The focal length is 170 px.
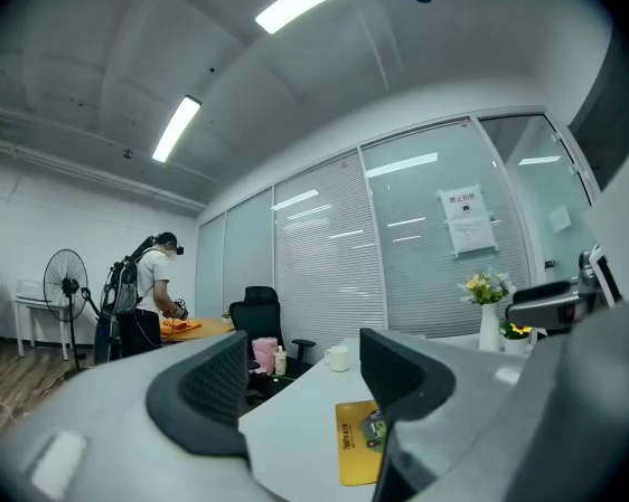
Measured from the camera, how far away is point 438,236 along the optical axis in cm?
104.5

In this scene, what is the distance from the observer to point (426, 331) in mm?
997

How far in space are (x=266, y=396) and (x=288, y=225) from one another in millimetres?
1494

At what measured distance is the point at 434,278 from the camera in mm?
1027

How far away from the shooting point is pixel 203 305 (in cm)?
250.1

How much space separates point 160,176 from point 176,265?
1815 mm

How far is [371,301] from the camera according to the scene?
4.012 feet

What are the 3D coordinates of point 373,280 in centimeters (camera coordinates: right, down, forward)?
(44.4, 22.0, 123.8)

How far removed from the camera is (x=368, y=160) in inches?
54.09

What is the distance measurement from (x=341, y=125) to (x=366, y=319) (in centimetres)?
189.4

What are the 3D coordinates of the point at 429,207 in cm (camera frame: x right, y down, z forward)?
(83.9, -31.5, 109.1)

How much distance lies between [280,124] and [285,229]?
5.515 ft

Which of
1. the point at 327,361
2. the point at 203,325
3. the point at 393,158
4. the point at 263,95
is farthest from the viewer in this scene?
the point at 263,95

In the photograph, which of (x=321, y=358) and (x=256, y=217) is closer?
(x=321, y=358)

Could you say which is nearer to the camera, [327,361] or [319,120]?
[327,361]

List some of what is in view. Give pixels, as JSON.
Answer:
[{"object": "mat", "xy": [362, 442]}]

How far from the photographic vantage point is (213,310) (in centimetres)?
230.7

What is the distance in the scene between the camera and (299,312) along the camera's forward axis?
5.004ft
